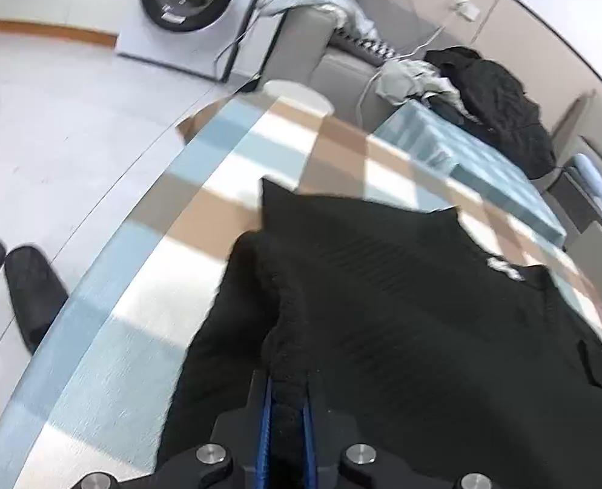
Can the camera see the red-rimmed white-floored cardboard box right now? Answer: Nope.
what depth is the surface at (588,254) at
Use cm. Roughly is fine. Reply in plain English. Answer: I'd estimate 91 cm.
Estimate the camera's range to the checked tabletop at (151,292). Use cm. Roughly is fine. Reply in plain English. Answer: The depth is 20 cm.
